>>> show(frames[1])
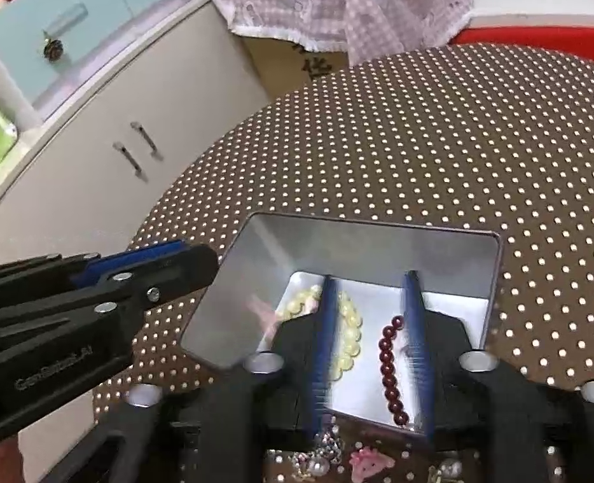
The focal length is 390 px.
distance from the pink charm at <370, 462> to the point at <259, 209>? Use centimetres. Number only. 23.1
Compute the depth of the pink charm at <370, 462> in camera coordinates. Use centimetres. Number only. 18.0
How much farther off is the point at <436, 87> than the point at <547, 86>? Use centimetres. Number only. 6.3
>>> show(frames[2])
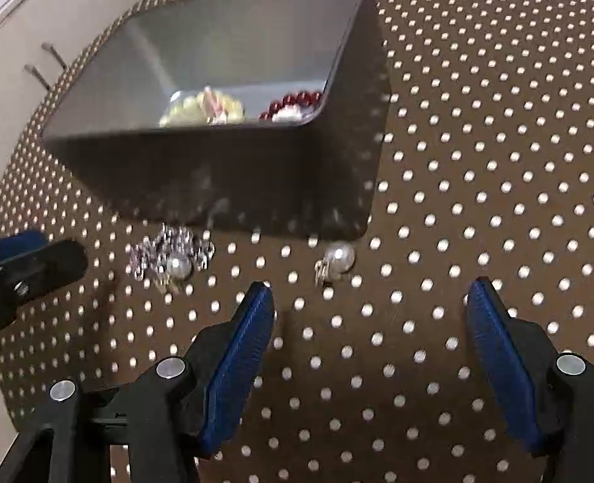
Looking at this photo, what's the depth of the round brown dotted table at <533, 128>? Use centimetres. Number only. 15.2
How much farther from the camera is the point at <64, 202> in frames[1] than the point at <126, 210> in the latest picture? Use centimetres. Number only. 55.5
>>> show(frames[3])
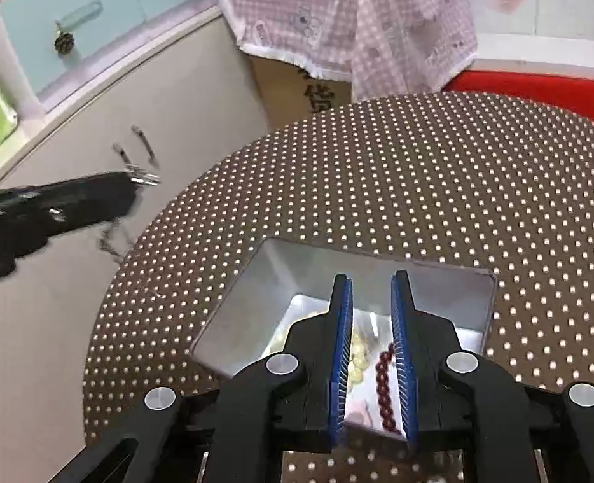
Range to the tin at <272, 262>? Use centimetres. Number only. 26.0
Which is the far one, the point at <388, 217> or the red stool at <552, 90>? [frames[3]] red stool at <552, 90>
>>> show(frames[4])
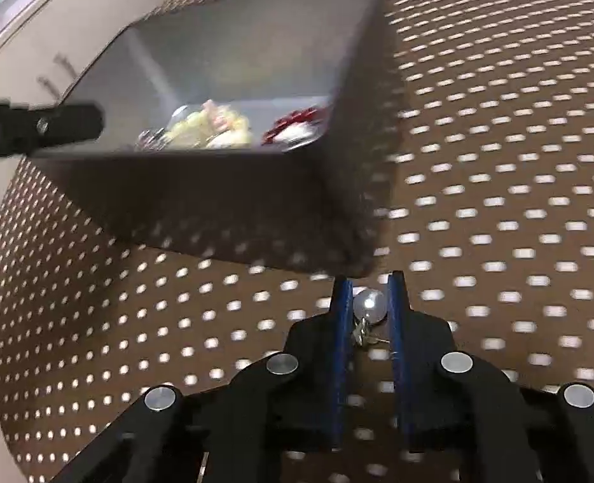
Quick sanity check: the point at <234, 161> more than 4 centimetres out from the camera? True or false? True
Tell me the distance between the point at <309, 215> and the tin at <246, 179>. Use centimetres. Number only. 2.0
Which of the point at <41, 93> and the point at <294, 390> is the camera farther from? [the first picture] point at <41, 93>
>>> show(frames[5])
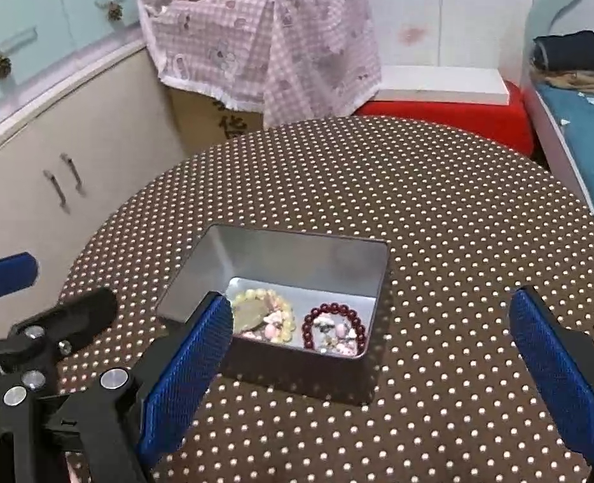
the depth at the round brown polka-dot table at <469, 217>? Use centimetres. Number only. 36.0
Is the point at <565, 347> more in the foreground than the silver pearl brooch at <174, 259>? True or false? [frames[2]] True
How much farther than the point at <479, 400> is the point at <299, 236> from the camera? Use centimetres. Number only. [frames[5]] 6.1
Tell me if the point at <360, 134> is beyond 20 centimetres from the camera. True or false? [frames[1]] True
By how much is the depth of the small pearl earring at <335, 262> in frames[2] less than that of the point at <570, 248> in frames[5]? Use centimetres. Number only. 15.7
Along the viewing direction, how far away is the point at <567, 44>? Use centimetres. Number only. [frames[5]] 108.4
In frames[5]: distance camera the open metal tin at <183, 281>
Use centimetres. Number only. 28.3
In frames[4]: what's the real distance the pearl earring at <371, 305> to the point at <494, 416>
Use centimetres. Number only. 7.2
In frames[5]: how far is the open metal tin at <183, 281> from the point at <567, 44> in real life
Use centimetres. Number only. 155.3
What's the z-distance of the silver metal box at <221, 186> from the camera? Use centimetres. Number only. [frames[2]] 13.8
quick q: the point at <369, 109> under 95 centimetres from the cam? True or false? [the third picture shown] True
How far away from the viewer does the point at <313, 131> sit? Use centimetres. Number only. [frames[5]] 54.2
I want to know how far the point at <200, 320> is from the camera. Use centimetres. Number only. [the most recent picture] 10.5
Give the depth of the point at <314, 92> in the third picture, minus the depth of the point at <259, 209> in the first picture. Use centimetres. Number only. 76.1
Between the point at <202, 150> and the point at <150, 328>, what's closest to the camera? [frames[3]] point at <150, 328>
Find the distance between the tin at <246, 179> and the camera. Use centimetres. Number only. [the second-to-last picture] 9.8
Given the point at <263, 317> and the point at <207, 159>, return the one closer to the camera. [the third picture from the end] point at <263, 317>
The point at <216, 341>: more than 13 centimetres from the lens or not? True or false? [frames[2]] False
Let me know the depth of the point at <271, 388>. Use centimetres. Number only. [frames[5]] 27.2
